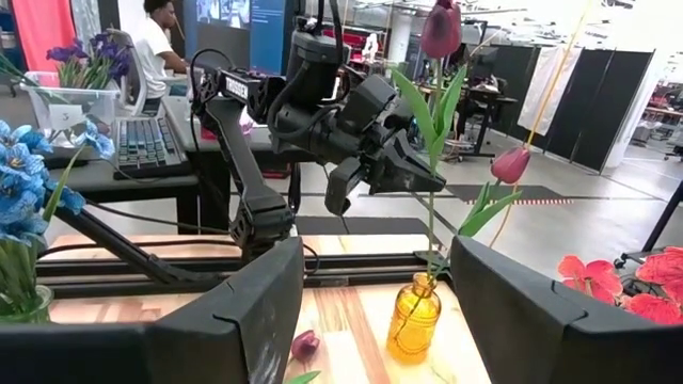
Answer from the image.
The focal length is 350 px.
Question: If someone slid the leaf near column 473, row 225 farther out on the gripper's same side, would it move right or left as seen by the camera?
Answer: right

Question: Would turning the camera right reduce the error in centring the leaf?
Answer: yes

